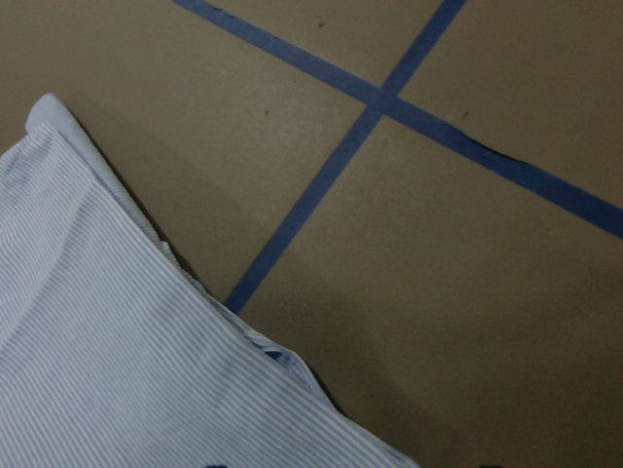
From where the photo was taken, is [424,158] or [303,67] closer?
[424,158]

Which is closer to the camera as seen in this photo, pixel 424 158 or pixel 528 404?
pixel 528 404

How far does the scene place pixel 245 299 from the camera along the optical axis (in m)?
0.215

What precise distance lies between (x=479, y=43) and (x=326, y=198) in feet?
0.324

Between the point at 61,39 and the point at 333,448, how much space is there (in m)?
0.332

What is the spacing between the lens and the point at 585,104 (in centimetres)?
18.1

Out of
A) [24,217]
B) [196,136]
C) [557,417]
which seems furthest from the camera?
[24,217]

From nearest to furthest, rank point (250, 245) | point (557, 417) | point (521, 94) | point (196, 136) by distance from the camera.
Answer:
point (557, 417)
point (521, 94)
point (250, 245)
point (196, 136)

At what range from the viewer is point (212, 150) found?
0.247 meters

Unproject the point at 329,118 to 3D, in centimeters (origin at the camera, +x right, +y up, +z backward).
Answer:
(0.8, 5.7, -22.5)

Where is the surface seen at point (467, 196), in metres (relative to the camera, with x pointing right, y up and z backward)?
(0.065, 0.015, -0.189)

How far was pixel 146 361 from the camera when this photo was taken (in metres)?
0.215

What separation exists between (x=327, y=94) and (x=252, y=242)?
0.276ft

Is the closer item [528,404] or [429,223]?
[528,404]

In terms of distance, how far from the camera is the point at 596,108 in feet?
0.586

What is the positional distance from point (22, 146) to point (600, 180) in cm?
32.9

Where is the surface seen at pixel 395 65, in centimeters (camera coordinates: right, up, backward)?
(4.0, 8.1, -21.8)

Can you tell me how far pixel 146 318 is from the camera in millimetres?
220

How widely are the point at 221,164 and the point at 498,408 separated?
17.3 cm

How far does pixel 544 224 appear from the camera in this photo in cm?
17.5

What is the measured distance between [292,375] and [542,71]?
0.168 meters

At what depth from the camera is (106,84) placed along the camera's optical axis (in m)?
0.295

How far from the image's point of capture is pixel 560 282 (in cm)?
16.8
